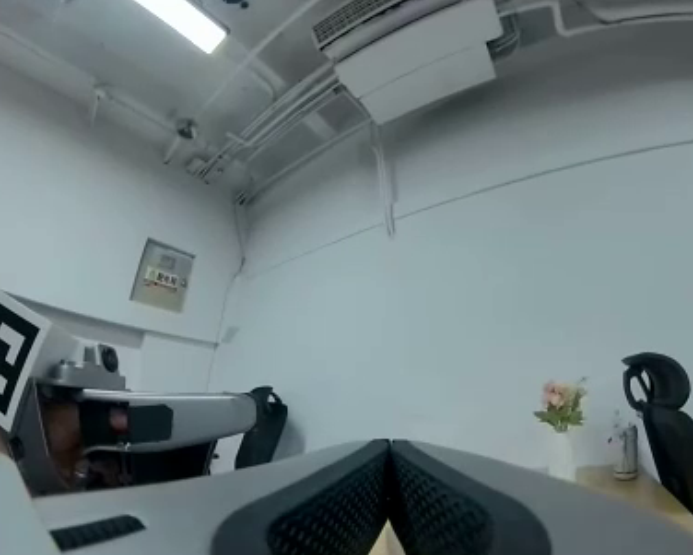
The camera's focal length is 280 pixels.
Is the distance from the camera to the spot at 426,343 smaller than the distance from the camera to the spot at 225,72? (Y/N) Y.
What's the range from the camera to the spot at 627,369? 0.53 metres.
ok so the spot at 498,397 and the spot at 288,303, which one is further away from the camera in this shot The spot at 288,303.
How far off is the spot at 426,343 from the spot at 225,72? 2.47 metres.
